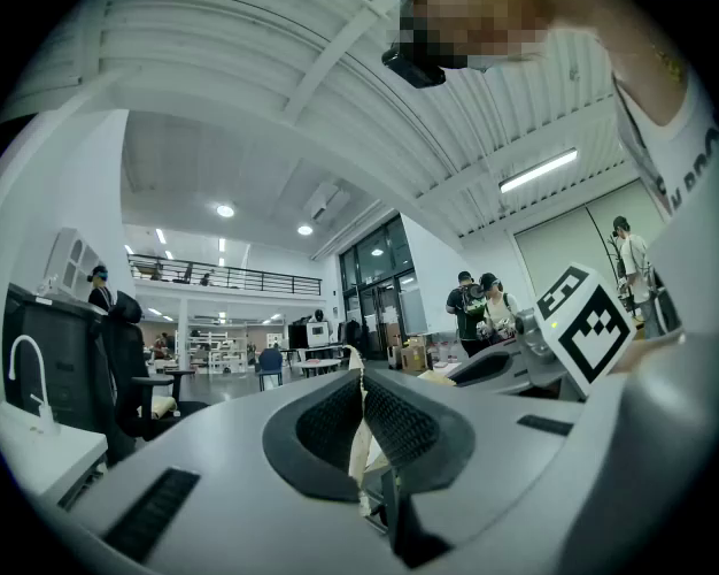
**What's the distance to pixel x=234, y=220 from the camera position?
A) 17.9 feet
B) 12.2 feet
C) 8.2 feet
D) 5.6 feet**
A) 17.9 feet

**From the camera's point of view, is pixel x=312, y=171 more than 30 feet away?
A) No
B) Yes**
A) No

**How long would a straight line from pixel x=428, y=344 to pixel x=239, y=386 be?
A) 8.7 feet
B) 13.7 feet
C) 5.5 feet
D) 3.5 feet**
B) 13.7 feet

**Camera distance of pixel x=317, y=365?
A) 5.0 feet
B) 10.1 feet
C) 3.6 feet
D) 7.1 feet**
A) 5.0 feet

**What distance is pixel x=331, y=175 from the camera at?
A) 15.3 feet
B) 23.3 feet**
A) 15.3 feet

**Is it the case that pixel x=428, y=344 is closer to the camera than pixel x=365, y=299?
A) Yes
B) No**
A) Yes

